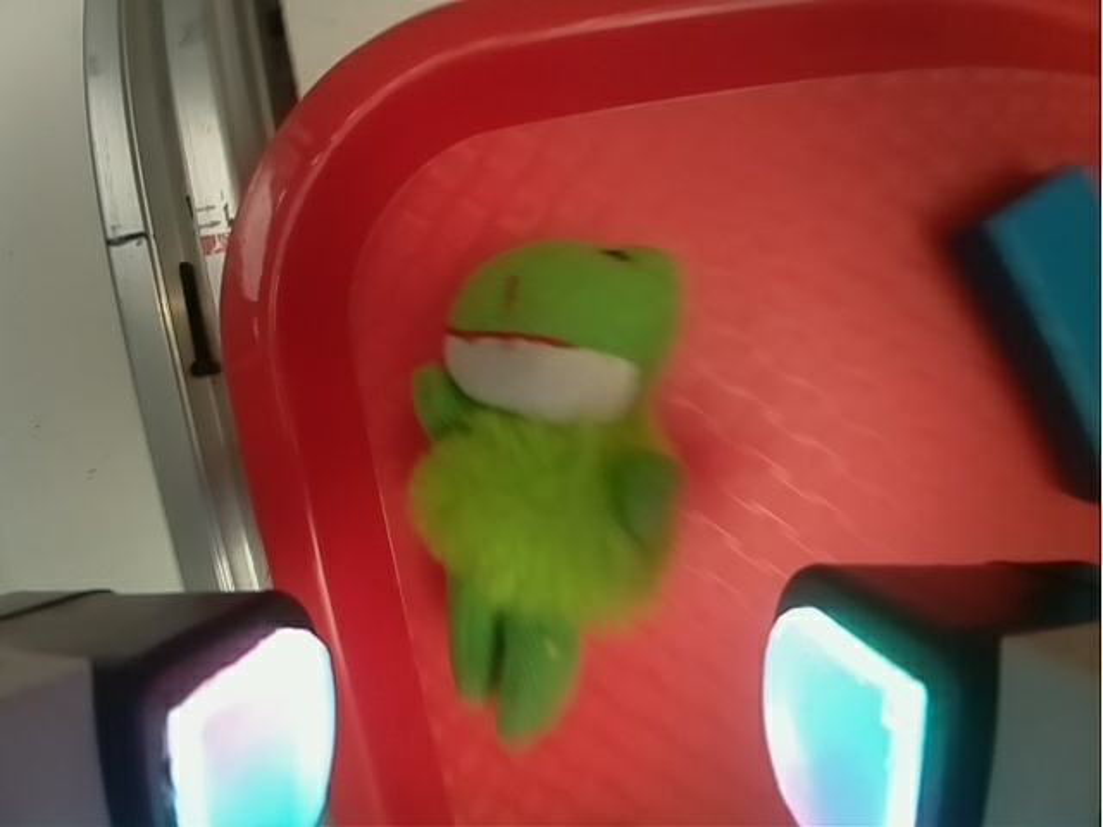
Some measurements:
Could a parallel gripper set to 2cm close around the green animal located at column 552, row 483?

No.

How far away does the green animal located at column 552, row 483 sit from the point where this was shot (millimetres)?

That's 82mm.

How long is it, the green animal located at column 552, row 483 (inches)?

3.0in or so.

